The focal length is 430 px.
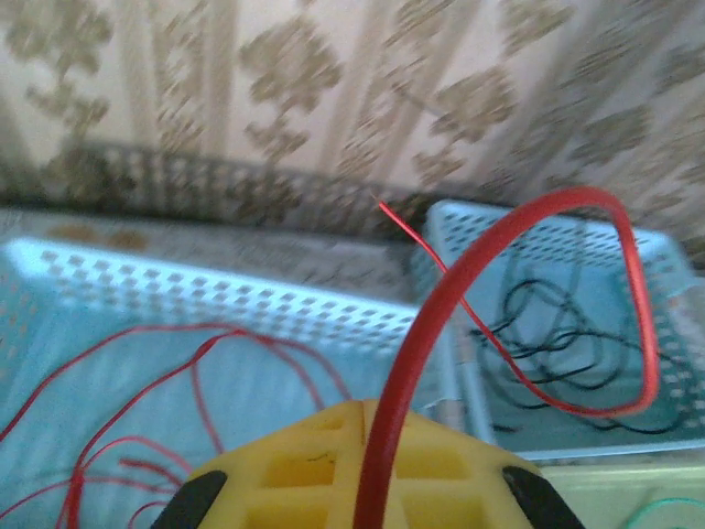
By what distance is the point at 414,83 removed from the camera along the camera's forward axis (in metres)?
0.304

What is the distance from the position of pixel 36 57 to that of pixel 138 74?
2.21 inches

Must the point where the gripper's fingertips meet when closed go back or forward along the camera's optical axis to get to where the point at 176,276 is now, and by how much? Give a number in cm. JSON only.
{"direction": "forward", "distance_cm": 18.3}

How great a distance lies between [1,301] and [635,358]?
55.5 centimetres

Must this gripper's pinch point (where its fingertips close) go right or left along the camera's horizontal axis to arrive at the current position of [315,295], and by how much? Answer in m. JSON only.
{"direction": "left", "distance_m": 0.030}

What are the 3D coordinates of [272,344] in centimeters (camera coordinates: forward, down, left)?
(34.4, 6.3, 6.7)

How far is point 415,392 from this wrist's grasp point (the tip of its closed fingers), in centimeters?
23.3

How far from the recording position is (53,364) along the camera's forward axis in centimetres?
29.0

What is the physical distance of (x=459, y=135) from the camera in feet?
1.153

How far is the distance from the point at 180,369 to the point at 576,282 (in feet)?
1.388

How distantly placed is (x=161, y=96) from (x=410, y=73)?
6.78 inches

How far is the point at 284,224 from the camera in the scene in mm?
429

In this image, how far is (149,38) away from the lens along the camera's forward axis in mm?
257

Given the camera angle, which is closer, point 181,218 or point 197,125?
point 197,125

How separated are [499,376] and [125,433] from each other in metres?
0.308

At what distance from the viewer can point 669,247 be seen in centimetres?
45.1

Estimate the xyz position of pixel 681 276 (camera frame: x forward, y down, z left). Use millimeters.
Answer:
(439, 11, -336)

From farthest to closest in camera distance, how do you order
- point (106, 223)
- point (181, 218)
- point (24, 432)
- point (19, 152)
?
point (181, 218) → point (106, 223) → point (19, 152) → point (24, 432)

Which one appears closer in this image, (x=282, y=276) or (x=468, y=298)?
(x=282, y=276)

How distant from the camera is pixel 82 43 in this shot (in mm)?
255

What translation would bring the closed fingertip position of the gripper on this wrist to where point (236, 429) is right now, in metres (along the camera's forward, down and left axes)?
(0.212, 0.083, 0.088)

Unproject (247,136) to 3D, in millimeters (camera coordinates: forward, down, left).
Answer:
(329, -99, 84)

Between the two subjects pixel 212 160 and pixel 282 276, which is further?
pixel 282 276

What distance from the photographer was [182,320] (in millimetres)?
325

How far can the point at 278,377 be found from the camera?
33.3 cm

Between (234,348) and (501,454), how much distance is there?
0.293 metres

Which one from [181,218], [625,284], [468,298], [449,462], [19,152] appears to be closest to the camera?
[449,462]
